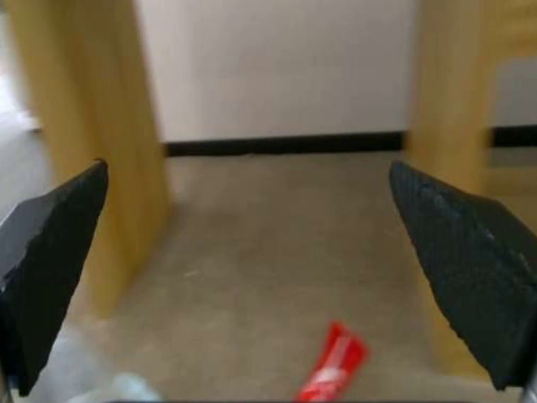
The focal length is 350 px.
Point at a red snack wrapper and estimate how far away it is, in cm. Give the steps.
Location: (343, 355)
Endpoints: (318, 362), (351, 378)
Size in pixels = √((351 - 318)² + (378 - 362)²) = 37 px
True size ≈ 6.0 cm
Distance = focal length · true size / size in pixels = 350 · 6.0 / 37 = 56.8 cm
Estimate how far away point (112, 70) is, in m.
0.837
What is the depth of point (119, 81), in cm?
86.0
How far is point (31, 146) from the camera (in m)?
1.770
